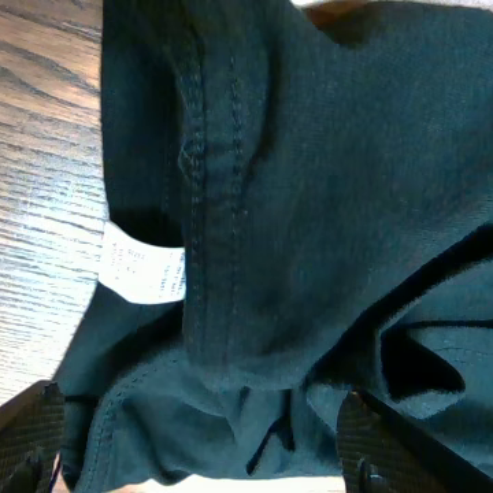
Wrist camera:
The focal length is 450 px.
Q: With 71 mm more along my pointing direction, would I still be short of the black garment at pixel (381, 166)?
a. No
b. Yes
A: a
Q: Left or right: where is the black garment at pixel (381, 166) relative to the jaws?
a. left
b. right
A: b
